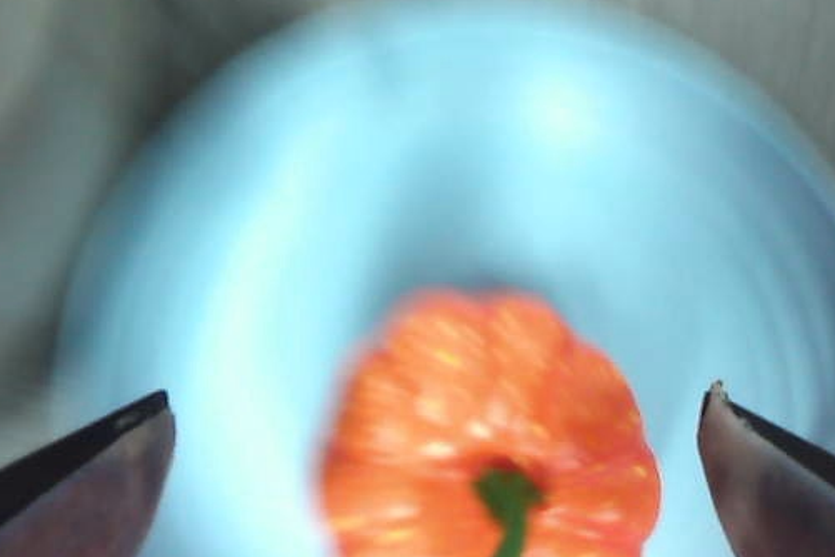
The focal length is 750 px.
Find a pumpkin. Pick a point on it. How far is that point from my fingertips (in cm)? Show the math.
Where the fingertips would meet: pixel (439, 411), depth ≈ 13.4 cm
Pumpkin: pixel (479, 454), depth ≈ 15.0 cm
Ahead = object depth − fingertip depth = 15.0 − 13.4 = 1.6 cm
Right of the fingertips ≈ 0.8 cm
Down from the fingertips ≈ 1.2 cm
Straight-line distance = √(ahead² + right² + down²) = √(1.6² + 0.8² + 1.2²) = 2.2 cm
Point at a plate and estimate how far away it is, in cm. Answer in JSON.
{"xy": [479, 154], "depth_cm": 21.4}
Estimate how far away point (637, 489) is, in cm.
15.2
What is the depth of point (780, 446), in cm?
11.0
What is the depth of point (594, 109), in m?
0.207
